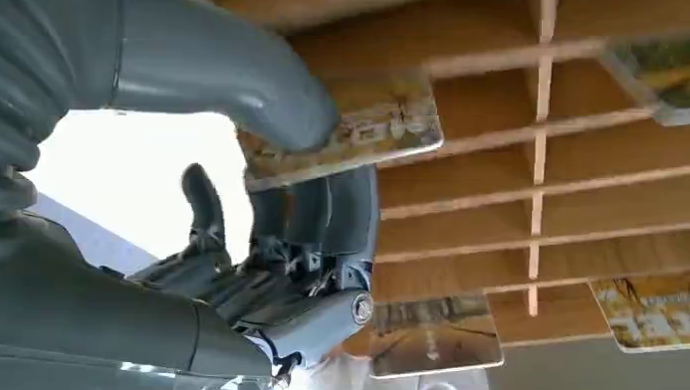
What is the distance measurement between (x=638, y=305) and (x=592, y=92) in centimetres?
8.8

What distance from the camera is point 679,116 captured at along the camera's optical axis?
0.106 meters

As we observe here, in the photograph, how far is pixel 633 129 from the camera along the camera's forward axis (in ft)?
0.535

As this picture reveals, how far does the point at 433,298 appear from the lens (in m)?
0.200

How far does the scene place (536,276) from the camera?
0.187 metres

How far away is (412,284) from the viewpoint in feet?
0.676

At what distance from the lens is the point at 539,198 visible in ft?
0.532

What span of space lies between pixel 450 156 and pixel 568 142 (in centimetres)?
4.4

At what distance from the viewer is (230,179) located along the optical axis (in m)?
0.301

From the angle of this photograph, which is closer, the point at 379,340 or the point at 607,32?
the point at 607,32

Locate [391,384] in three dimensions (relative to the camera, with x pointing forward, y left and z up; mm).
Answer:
(649, -72, -292)

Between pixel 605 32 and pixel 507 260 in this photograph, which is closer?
pixel 605 32

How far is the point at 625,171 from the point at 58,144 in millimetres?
284

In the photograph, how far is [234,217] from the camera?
0.361 metres

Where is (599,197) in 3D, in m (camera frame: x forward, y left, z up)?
(0.176, -0.103, -0.001)

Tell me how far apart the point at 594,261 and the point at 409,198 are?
87 millimetres

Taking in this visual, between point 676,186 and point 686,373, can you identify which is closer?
point 676,186

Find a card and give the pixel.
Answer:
[349, 127]
